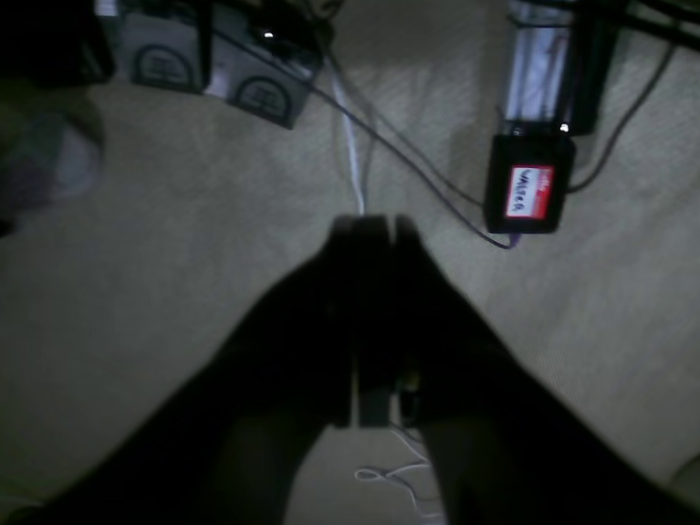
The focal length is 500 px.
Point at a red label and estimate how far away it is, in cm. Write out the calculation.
Location: (527, 189)
Edges: (524, 218), (533, 165)
Apparent size = √((533 − 524)² + (218 − 165)²) = 54 px
Real size ≈ 7.0 cm
Depth = focal length × real size ÷ apparent size = 500 × 7.0 ÷ 54 = 64.8 cm
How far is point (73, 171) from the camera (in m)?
0.685
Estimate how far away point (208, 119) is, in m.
0.640
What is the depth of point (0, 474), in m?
1.140
